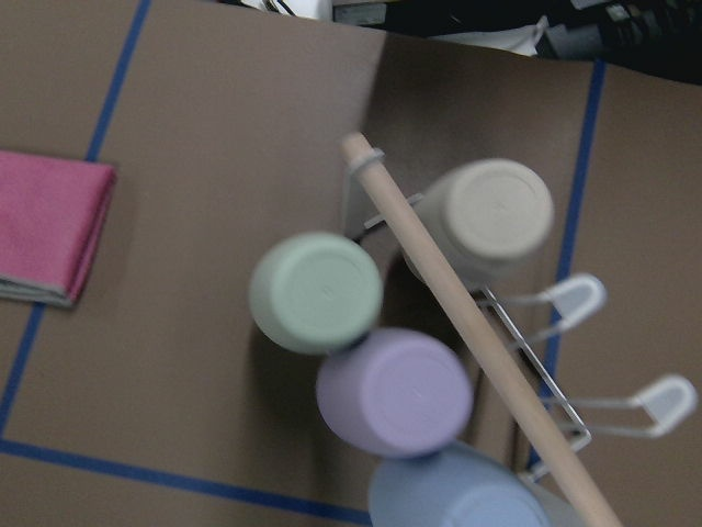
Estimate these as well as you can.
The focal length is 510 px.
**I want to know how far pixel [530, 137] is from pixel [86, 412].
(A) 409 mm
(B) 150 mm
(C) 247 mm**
(A)

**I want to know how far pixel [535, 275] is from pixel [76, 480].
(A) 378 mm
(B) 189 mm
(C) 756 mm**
(A)

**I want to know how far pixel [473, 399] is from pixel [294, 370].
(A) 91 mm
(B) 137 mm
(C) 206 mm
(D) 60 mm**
(B)

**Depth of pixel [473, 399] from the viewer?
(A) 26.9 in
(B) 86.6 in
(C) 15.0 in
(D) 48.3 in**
(C)

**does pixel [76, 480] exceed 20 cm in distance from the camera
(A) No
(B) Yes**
(B)

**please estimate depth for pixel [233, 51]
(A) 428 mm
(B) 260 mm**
(A)

